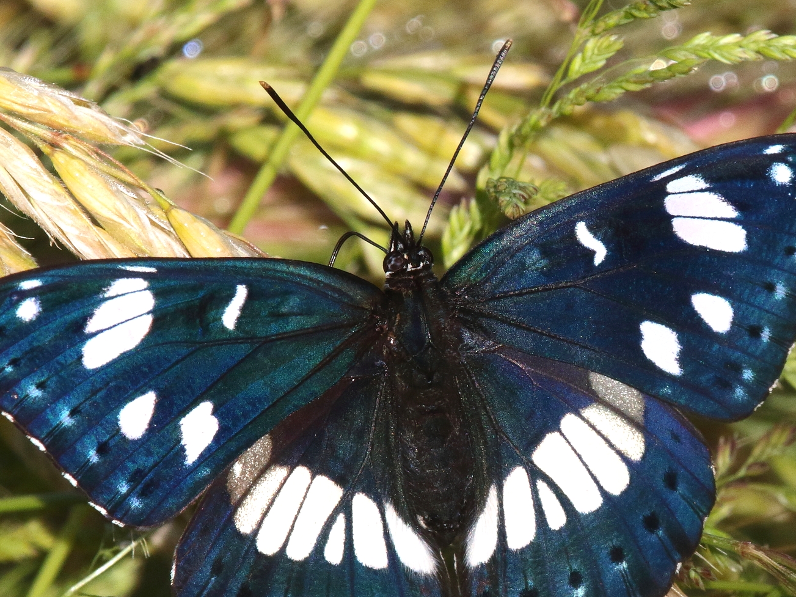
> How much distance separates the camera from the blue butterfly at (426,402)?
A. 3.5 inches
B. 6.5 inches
A
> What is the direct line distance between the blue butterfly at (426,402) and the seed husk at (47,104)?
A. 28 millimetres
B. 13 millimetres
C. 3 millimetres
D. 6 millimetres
A
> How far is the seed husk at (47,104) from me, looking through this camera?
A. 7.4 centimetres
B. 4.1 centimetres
A
